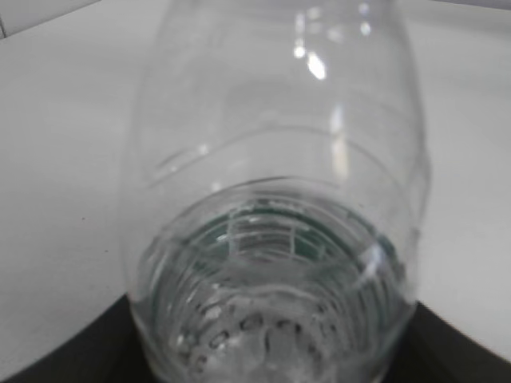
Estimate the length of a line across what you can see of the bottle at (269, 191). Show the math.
Actual size ≈ 18.0 cm
Edge pixels: (121, 191), (427, 191)
Size in pixels = 427 − 121 = 306 px
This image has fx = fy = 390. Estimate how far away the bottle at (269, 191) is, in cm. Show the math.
Depth = focal length × actual size / size in pixels = 390 × 18.0 / 306 = 22.9 cm
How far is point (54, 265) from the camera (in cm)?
18.7
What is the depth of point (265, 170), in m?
0.253
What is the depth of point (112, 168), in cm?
23.9
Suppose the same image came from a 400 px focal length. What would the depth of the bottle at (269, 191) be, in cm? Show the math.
Depth = focal length × actual size / size in pixels = 400 × 18.0 / 306 = 23.5 cm
